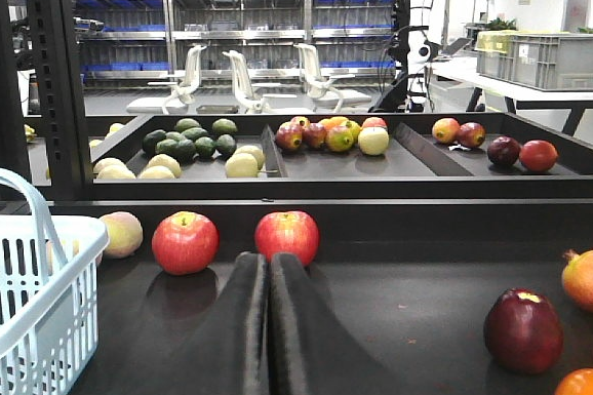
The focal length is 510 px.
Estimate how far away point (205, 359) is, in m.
0.074
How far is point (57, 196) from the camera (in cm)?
91.4
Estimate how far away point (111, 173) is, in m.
1.044
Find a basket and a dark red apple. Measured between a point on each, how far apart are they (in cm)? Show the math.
Basket: pixel (18, 318), depth ≈ 39.3 cm
Dark red apple: pixel (522, 329), depth ≈ 52.7 cm
Offset across the image ≈ 45.6 cm
Depth offset = 52.7 − 39.3 = 13.4 cm
Distance = √(offset across the image² + depth offset²) = √(45.6² + 13.4²) = 47.5 cm
